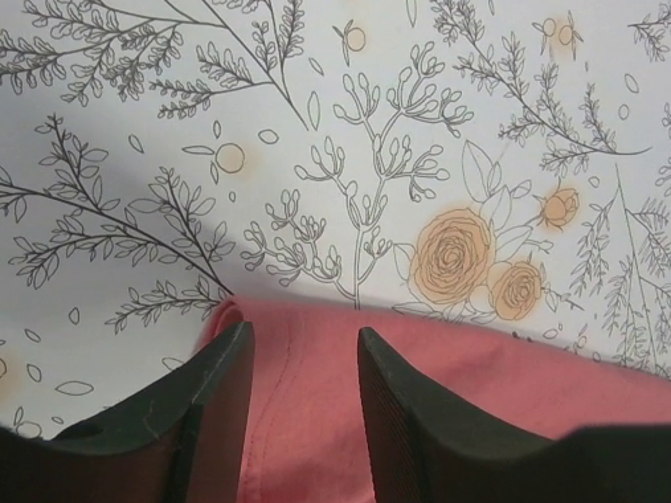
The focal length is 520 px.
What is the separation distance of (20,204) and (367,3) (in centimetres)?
11.8

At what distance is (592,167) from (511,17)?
7.5cm

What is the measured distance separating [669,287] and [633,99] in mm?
106

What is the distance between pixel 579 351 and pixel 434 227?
0.114 m

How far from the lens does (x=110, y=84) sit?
13.9cm

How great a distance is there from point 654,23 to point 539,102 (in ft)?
0.210

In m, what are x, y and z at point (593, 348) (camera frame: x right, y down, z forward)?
(0.127, 0.048, 0.259)

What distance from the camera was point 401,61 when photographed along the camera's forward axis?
0.174 m

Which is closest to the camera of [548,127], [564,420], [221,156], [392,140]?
[221,156]

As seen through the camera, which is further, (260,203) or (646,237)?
(646,237)

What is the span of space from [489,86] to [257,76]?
0.087m

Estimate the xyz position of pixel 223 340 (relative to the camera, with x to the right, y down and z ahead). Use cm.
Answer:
(-2.8, 2.2, 12.6)

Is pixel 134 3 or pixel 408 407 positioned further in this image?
pixel 134 3

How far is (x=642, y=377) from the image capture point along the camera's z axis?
0.907 feet

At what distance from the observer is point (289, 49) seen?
0.516ft

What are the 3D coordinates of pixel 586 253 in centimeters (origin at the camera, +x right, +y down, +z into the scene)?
(11.3, 0.1, 23.8)

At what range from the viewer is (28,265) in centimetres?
14.0

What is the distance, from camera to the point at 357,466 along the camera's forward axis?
7.91 inches

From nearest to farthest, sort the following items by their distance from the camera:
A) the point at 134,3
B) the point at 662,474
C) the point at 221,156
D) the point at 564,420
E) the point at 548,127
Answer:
the point at 662,474 < the point at 134,3 < the point at 221,156 < the point at 548,127 < the point at 564,420

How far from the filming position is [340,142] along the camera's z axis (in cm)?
17.2

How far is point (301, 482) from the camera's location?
19.1 cm

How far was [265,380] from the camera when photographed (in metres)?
0.173

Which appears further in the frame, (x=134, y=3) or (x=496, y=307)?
(x=496, y=307)
